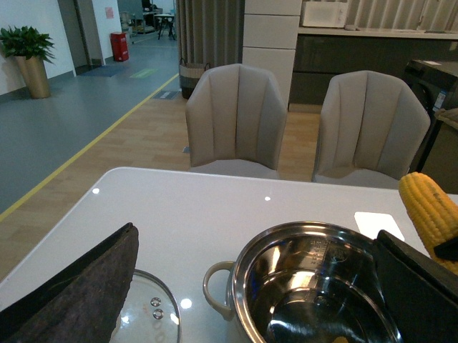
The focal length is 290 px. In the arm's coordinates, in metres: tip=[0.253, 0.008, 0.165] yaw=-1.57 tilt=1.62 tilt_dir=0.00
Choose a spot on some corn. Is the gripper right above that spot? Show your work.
Corn: pixel (428, 223)
Going straight down, the gripper lands: below the picture
Error right in the picture ~ 0.177 m
Error up in the picture ~ 0.130 m
Picture right, in the arm's axes = (cos(yaw), sin(yaw)) = (cos(-1.57), sin(-1.57)) = (0.001, -1.000)
Picture up, in the arm's axes = (-sin(yaw), cos(yaw)) = (1.000, 0.001)
Move = error right * picture right + error up * picture up = 0.177 * (0.001, -1.000) + 0.130 * (1.000, 0.001) = (0.130, -0.177) m
Target = tip + move = (0.253, 0.008) + (0.130, -0.177) = (0.383, -0.169) m
Length of the move = sqrt(0.130**2 + (-0.177)**2) = 0.220 m
Lined up (within 0.02 m)? 0.220 >= 0.02, so no
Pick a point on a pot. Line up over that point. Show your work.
Pot: pixel (303, 281)
Going straight down, the gripper lands: below the picture
Error right in the picture ~ 0.109 m
Error up in the picture ~ 0.225 m
Picture right, in the arm's axes = (cos(yaw), sin(yaw)) = (cos(-1.57), sin(-1.57)) = (0.001, -1.000)
Picture up, in the arm's axes = (-sin(yaw), cos(yaw)) = (1.000, 0.001)
Move = error right * picture right + error up * picture up = 0.109 * (0.001, -1.000) + 0.225 * (1.000, 0.001) = (0.225, -0.109) m
Target = tip + move = (0.253, 0.008) + (0.225, -0.109) = (0.478, -0.101) m
Length of the move = sqrt(0.225**2 + (-0.109)**2) = 0.250 m
Lined up already (within 0.02 m)? 0.250 >= 0.02, so no
